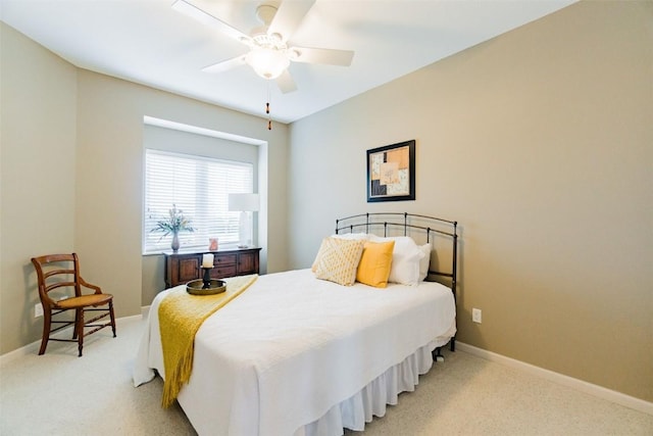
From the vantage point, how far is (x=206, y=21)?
6.00ft

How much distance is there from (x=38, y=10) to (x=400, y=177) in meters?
3.43

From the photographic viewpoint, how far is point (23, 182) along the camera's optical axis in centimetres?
260

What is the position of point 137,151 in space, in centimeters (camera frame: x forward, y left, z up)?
(350, 228, 80)

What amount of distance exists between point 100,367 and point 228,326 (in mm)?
1685

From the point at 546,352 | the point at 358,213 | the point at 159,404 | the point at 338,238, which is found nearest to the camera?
the point at 159,404

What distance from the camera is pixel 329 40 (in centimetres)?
256

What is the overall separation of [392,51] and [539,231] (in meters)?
2.04

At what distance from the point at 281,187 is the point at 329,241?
86.7 inches

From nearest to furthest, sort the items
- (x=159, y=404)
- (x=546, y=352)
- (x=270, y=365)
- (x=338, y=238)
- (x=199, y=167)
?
1. (x=270, y=365)
2. (x=159, y=404)
3. (x=546, y=352)
4. (x=338, y=238)
5. (x=199, y=167)

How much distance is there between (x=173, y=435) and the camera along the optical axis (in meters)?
1.66

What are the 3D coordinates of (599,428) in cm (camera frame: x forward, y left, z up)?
(174, -163, -125)

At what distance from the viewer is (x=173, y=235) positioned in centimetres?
392

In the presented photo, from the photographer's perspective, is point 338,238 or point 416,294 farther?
point 338,238

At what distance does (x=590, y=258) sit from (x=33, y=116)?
15.7 ft

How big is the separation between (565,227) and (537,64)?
1.31m

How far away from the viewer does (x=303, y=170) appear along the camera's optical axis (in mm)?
4609

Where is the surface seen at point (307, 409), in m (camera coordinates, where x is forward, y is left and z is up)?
(1.39, 0.09, -0.91)

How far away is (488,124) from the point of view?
2.61 meters

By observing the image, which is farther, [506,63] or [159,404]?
[506,63]

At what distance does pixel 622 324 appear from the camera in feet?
6.46

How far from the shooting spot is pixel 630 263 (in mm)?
1942

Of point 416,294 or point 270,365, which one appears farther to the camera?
point 416,294
